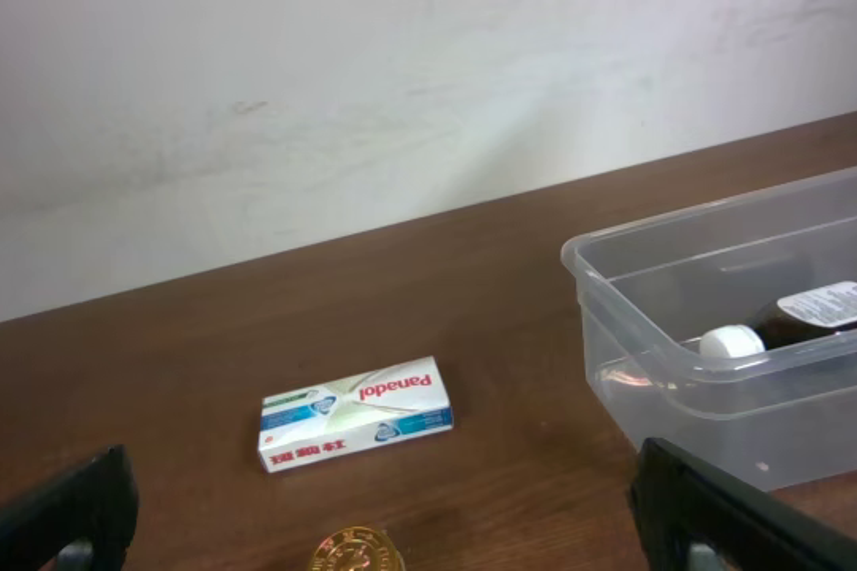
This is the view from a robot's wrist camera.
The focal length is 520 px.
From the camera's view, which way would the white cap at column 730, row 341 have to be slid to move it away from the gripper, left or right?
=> Right
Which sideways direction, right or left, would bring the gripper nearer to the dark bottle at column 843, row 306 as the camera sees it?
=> Right
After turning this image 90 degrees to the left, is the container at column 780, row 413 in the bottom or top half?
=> Top
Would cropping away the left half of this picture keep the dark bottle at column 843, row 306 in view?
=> Yes
